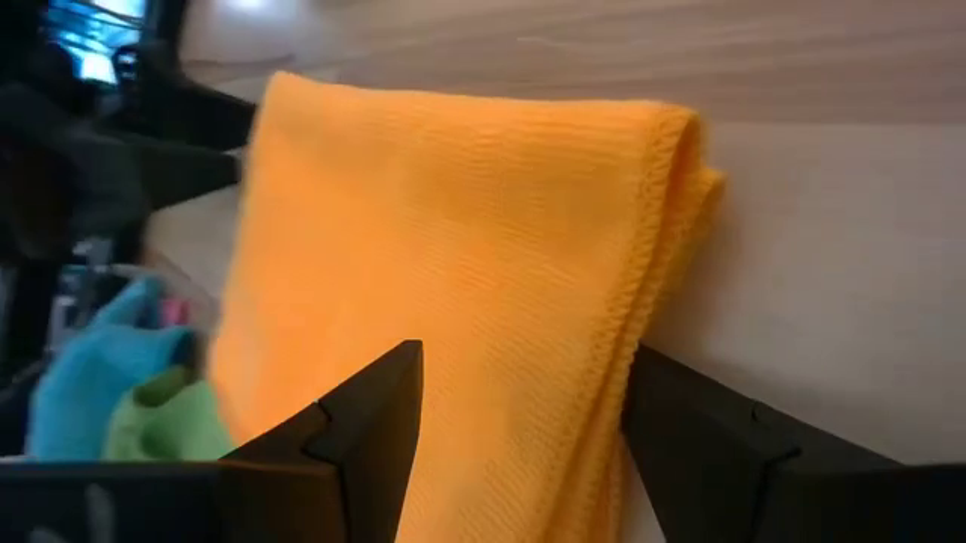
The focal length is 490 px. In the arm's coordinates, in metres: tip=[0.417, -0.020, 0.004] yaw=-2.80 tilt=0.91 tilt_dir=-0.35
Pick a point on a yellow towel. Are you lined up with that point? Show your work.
Yellow towel: pixel (477, 225)
Going straight down, the gripper lands at: (528, 357)
Error right in the picture ≈ -0.017 m
Error up in the picture ≈ 0.034 m
Picture right, in the arm's axes = (cos(yaw), sin(yaw)) = (cos(-2.80), sin(-2.80)) = (-0.942, -0.335)
Picture up, in the arm's axes = (-sin(yaw), cos(yaw)) = (0.335, -0.942)
Move = error right × picture right + error up × picture up = -0.017 × (-0.942, -0.335) + 0.034 × (0.335, -0.942) = (0.027, -0.026) m
Goal = tip + move = (0.417, -0.020) + (0.027, -0.026) = (0.444, -0.046) m
Distance to move = √(0.027² + (-0.026)²) = 0.037 m
Lined up (within 0.02 m)? 0.037 ≥ 0.02, so no
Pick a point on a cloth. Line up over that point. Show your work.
Cloth: pixel (166, 423)
Going straight down, the gripper lands at: (528, 357)
Error right in the picture ≈ -0.241 m
Error up in the picture ≈ -0.035 m
Picture right, in the arm's axes = (cos(yaw), sin(yaw)) = (cos(-2.80), sin(-2.80)) = (-0.942, -0.335)
Picture up, in the arm's axes = (-sin(yaw), cos(yaw)) = (0.335, -0.942)
Move = error right × picture right + error up × picture up = -0.241 × (-0.942, -0.335) + (-0.035) × (0.335, -0.942) = (0.215, 0.114) m
Goal = tip + move = (0.417, -0.020) + (0.215, 0.114) = (0.632, 0.094) m
Distance to move = √(0.215² + 0.114²) = 0.243 m
Already lined up (within 0.02 m)? 0.243 ≥ 0.02, so no
